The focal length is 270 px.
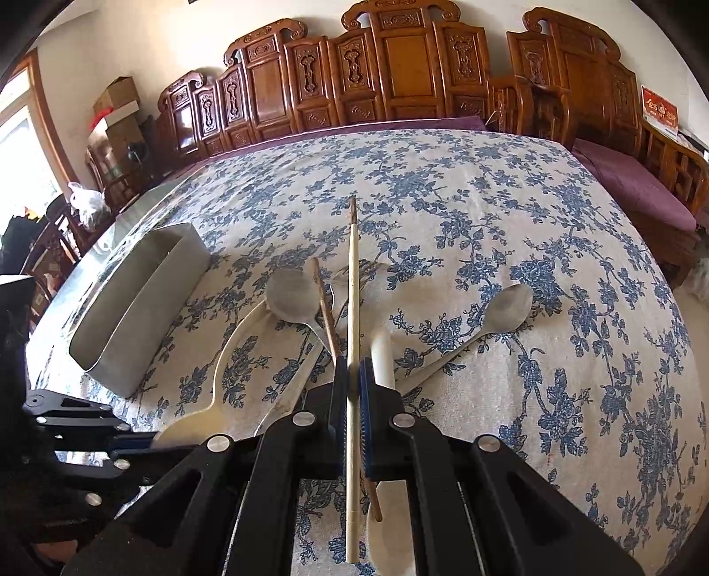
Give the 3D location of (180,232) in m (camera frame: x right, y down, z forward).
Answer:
(-0.219, -0.084, 0.289)

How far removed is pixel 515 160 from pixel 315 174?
0.332 metres

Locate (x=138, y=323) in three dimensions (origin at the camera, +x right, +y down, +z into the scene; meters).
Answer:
(-0.202, 0.023, 0.199)

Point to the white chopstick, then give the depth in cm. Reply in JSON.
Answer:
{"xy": [352, 310], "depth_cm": 15.0}

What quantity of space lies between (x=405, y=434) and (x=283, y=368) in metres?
0.130

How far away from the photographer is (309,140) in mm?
574

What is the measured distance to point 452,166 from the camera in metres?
0.346

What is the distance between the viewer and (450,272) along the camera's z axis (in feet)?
0.708

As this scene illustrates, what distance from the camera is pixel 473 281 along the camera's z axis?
205mm

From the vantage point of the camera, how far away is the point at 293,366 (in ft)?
0.612

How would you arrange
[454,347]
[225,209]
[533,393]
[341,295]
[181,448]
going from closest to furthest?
[181,448] → [533,393] → [454,347] → [341,295] → [225,209]

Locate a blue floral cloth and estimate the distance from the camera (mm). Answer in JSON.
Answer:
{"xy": [487, 199], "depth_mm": 277}

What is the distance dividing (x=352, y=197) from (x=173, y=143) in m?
1.903

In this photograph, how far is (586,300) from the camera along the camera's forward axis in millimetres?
166

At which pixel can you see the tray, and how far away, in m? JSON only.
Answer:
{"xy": [146, 301], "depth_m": 0.208}

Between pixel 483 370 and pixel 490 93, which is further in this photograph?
pixel 490 93

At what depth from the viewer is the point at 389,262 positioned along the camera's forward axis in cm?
23.7

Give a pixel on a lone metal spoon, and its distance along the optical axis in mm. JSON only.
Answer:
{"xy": [492, 323], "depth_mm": 174}

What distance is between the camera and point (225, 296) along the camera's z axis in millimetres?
252

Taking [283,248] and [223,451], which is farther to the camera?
[283,248]

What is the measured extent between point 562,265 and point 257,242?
1.070ft
